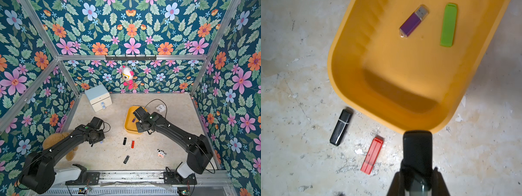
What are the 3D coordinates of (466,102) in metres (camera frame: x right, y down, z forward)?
(0.119, 0.007, 0.215)

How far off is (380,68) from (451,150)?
0.548 feet

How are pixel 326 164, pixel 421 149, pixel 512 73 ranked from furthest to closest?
pixel 326 164, pixel 512 73, pixel 421 149

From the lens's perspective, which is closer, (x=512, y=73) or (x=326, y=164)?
(x=512, y=73)

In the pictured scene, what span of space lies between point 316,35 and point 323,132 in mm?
150

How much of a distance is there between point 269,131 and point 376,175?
0.649 feet

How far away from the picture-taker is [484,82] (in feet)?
0.684

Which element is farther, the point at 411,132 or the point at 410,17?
the point at 410,17

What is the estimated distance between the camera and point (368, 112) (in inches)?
7.13

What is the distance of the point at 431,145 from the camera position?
7.9 cm

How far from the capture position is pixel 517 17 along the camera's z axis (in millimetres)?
196

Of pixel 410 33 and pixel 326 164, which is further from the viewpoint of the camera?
pixel 326 164

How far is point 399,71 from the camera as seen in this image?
234 millimetres

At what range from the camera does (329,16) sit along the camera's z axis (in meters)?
0.256

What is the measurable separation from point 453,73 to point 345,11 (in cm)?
19.9

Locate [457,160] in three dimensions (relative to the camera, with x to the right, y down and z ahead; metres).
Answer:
(0.107, 0.094, 0.220)

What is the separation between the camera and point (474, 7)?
8.12 inches

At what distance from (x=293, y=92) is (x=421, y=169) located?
269 mm

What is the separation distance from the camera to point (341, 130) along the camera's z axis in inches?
9.83

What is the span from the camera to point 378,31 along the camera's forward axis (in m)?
0.237

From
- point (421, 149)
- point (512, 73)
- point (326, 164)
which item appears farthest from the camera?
point (326, 164)

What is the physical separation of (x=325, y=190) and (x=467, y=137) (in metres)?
0.254

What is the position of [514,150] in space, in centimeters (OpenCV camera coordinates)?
(19.3, 7.7, 20.2)
